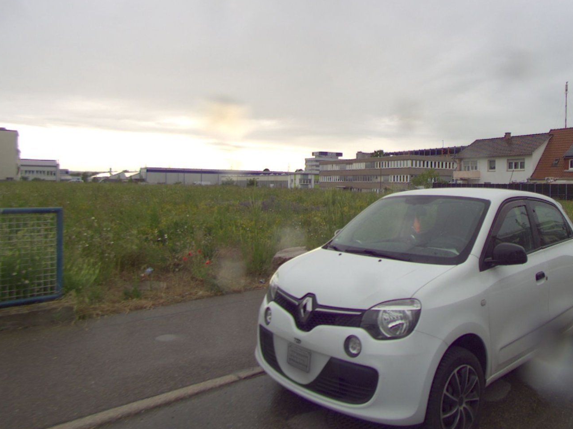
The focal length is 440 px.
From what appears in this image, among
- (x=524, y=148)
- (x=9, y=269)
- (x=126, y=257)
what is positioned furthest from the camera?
(x=524, y=148)

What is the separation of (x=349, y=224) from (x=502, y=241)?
1411 millimetres

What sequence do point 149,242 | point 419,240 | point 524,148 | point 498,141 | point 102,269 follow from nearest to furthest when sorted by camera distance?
1. point 419,240
2. point 102,269
3. point 149,242
4. point 524,148
5. point 498,141

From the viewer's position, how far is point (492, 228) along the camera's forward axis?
120 inches

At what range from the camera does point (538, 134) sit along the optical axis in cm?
5170

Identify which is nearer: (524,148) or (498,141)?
(524,148)

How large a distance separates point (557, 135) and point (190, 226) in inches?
2089

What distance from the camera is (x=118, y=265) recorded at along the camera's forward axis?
718 cm

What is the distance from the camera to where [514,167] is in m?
51.1

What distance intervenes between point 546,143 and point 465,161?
1087cm

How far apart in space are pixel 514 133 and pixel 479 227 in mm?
60327

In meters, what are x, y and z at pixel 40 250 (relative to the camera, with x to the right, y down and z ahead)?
(-2.72, 0.38, 5.28)

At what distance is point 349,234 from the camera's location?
13.1 feet

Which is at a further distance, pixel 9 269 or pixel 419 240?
pixel 9 269

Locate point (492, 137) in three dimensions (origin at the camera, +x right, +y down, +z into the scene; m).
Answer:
(28.52, -10.25, 58.18)

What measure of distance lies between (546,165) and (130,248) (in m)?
52.1

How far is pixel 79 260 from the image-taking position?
6786 mm

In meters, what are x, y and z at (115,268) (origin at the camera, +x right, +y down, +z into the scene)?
(-2.58, 0.78, 7.12)

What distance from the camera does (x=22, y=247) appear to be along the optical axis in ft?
17.3

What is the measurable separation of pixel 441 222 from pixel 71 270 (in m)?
4.64

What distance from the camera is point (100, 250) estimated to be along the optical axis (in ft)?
23.4

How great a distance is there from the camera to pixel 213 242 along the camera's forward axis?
8496 millimetres

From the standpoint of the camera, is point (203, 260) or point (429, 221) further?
point (203, 260)
